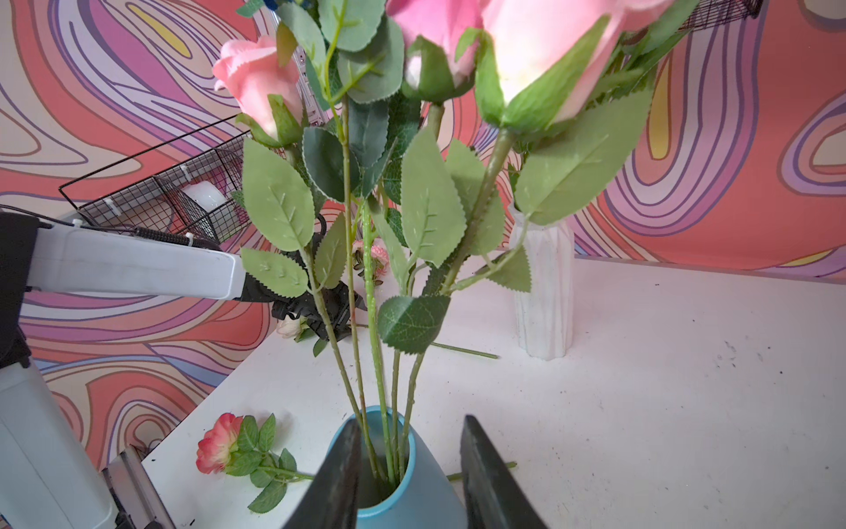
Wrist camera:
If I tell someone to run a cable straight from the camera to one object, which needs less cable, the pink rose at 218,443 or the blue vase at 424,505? the blue vase
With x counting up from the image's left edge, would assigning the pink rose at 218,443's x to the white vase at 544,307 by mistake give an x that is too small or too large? too small
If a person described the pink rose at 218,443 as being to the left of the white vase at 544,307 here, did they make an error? no
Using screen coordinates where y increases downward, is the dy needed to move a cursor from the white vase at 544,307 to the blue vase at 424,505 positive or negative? positive
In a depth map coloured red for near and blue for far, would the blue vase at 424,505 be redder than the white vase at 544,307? yes
